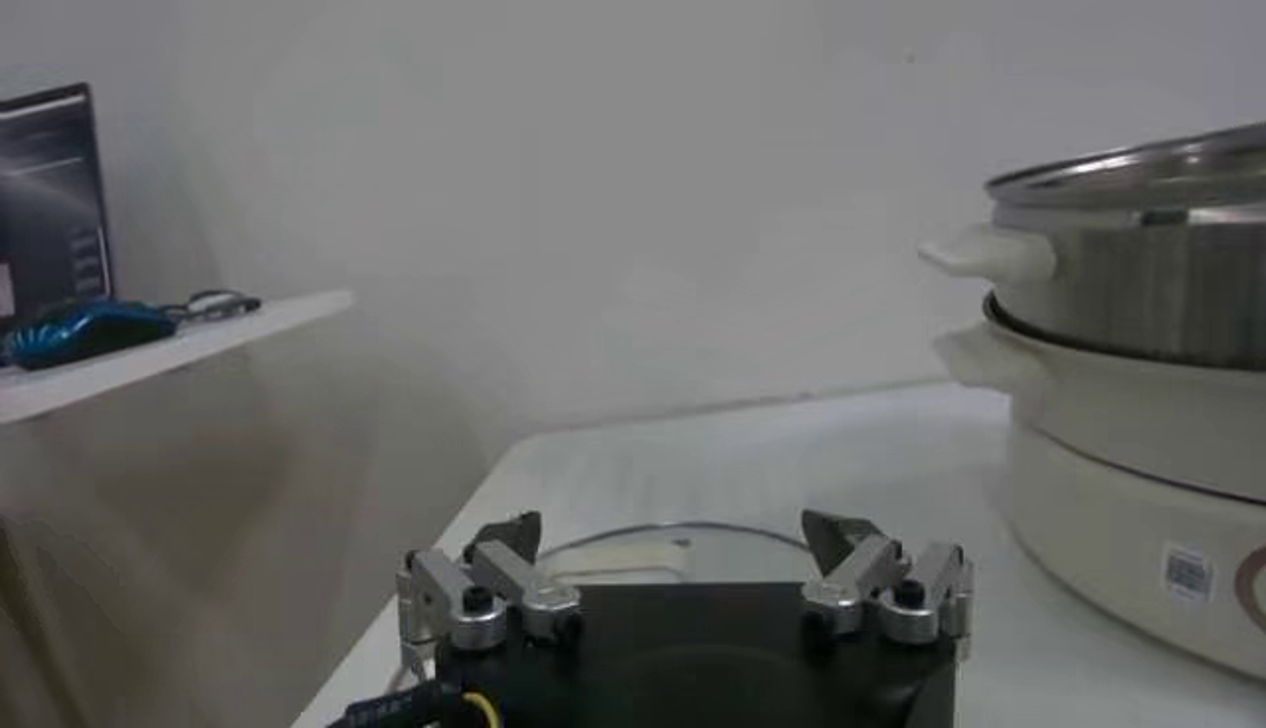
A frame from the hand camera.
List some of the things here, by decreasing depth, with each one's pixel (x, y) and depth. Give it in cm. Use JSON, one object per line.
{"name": "blue computer mouse", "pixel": [64, 333], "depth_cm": 42.1}
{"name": "white electric cooking pot", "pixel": [1183, 426], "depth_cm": 26.3}
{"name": "metal steamer pot", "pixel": [1158, 250], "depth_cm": 25.2}

